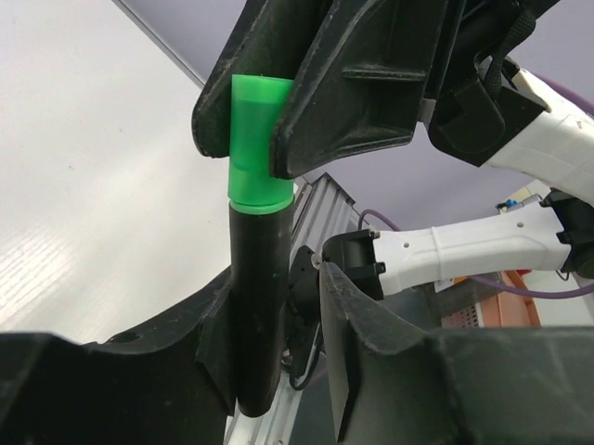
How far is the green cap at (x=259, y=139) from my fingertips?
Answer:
7.1 cm
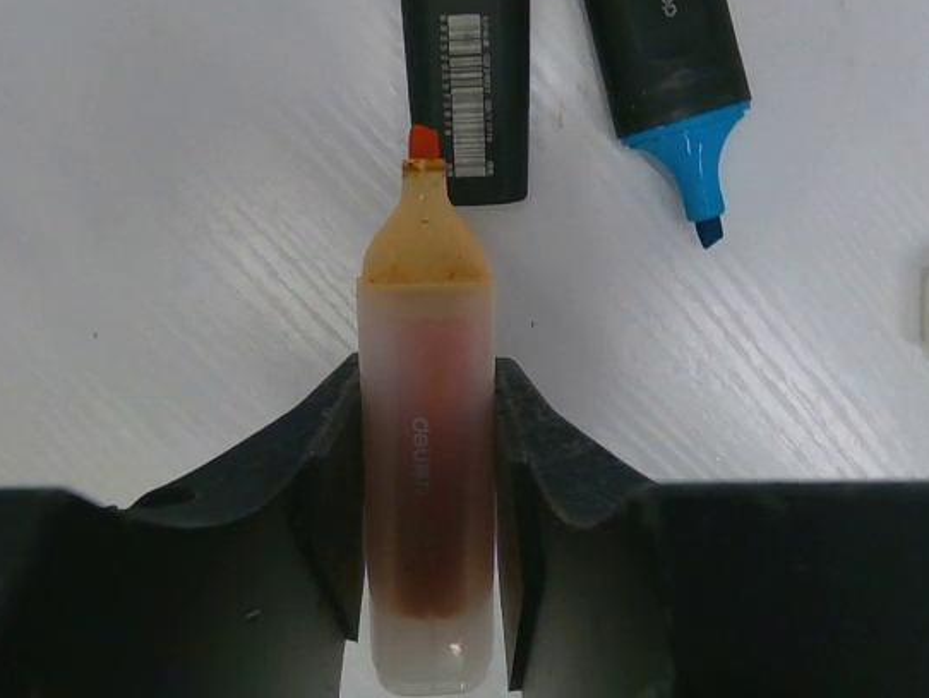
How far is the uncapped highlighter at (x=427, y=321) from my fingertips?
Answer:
3.6 cm
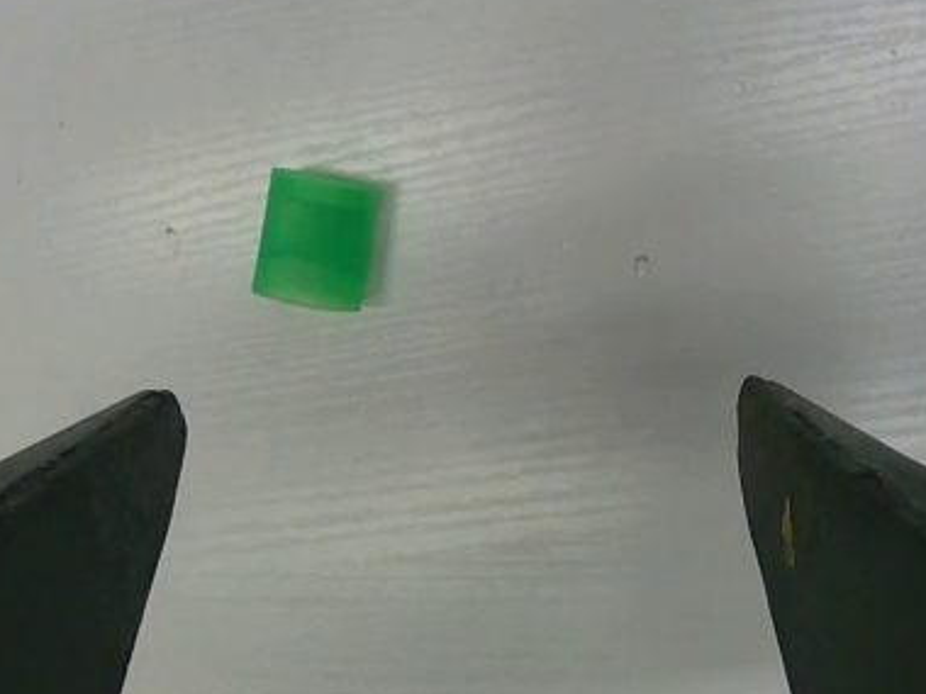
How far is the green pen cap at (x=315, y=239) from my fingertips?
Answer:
8.7 cm
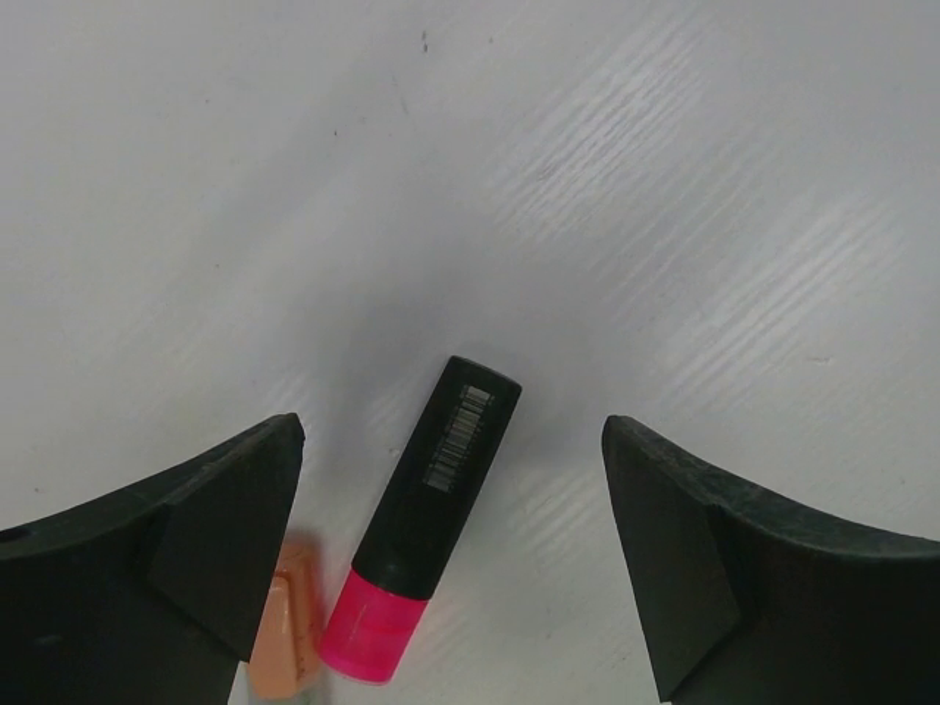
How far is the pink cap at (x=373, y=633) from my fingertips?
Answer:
7.4 cm
